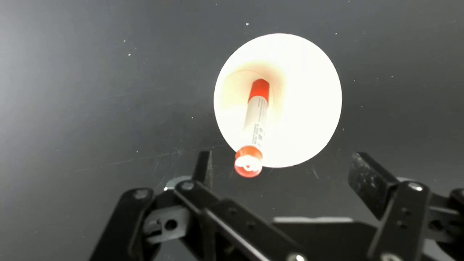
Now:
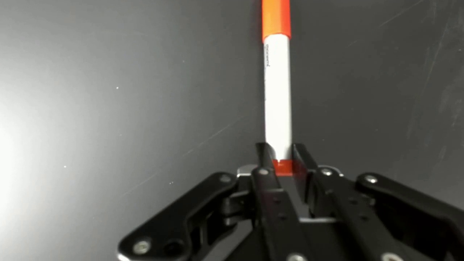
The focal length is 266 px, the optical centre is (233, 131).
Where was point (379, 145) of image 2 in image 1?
[83, 249]
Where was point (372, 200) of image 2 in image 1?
on the gripper
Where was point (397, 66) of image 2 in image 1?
[116, 197]
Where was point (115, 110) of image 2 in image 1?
out of view
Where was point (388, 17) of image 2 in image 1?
[119, 161]
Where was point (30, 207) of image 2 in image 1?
out of view
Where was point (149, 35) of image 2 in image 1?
out of view
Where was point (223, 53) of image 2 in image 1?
out of view
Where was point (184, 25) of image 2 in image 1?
out of view
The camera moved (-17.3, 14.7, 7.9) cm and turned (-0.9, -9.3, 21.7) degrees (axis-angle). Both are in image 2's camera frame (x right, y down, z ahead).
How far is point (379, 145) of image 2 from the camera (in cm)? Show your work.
In image 1: (83, 249)
Lens distortion: small
Without the rotation = (83, 249) rotated by (0.9, 9.3, -21.7) degrees = (184, 273)
Disparity in x = 184 - 379 = -195 px
Pixels from centre = 184 - 233 = -49 px
Depth = (focal length · move right - pixels from centre · move ahead) / disparity = (266 · (-17.3) - (-49) · 7.9) / (-195) = (-4601.8 - (-387.1)) / (-195) = -4214.7 / (-195) = 21.6 cm
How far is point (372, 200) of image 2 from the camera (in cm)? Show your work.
In image 1: it moves with the camera, so can't triangulate
Depth ≈ 11.4 cm
